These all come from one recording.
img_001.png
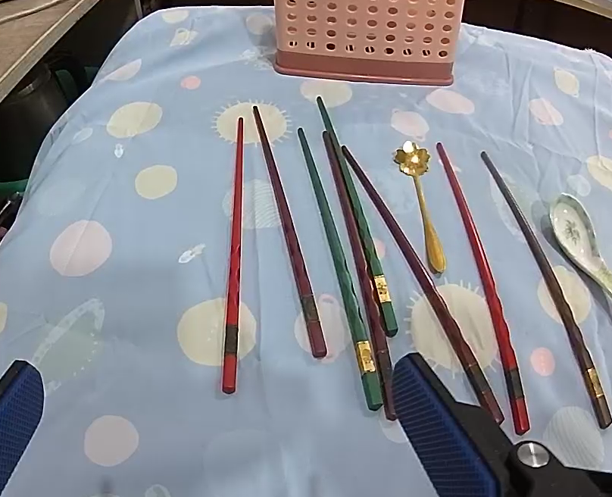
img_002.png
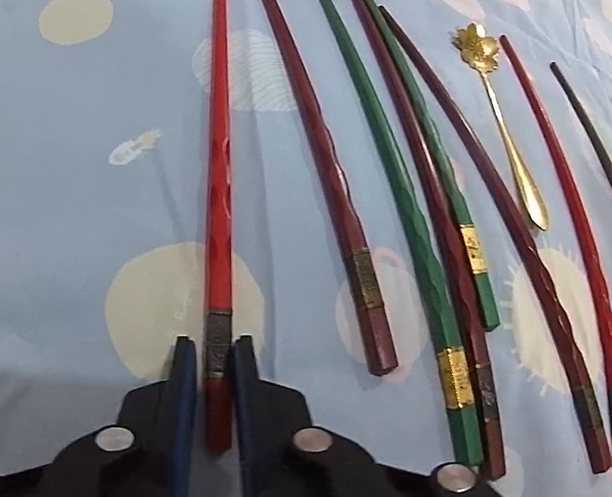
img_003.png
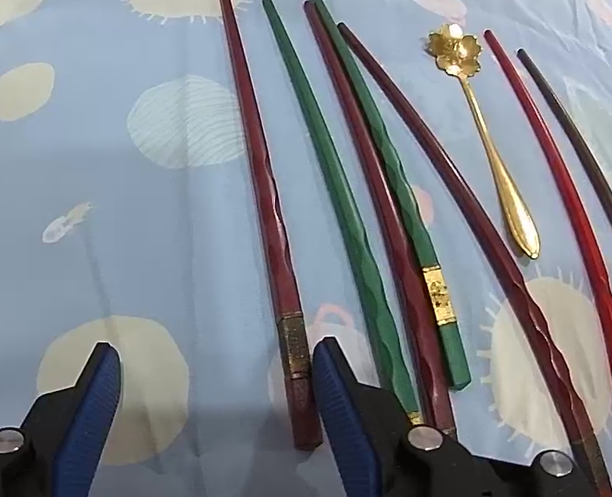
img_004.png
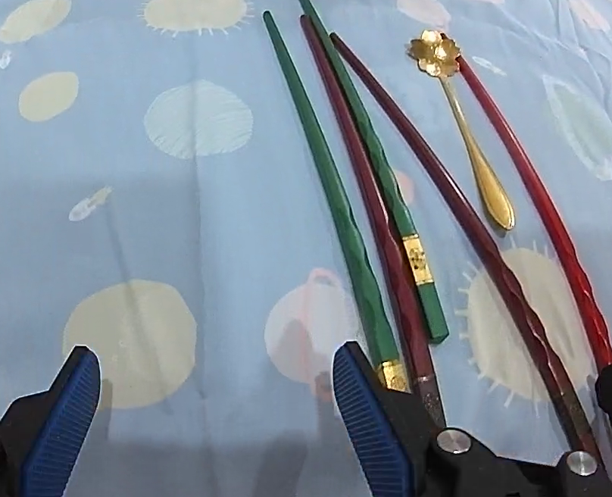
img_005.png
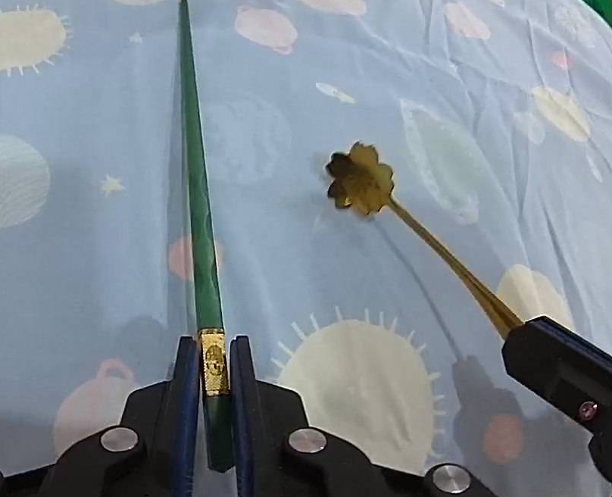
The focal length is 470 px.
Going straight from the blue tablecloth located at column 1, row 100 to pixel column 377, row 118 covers 17.9 cm.
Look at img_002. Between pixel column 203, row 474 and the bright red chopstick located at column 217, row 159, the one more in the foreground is pixel column 203, row 474.
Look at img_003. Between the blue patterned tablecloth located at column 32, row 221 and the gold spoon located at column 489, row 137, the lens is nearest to the blue patterned tablecloth.
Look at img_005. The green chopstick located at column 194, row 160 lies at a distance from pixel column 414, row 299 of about 10.0 cm.
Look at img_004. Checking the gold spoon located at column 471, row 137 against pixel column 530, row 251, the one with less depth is pixel column 530, row 251.
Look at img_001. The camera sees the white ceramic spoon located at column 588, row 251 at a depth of 30.9 cm.
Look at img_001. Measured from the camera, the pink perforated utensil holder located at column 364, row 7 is 38.6 cm away.
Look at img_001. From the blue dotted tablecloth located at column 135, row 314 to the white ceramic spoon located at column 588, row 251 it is 32.6 cm.
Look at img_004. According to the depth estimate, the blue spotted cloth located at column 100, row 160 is 17.9 cm from the camera.
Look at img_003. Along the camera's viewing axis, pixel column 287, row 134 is 17.2 cm out.
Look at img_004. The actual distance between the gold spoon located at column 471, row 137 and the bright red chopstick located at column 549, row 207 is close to 4.8 cm.
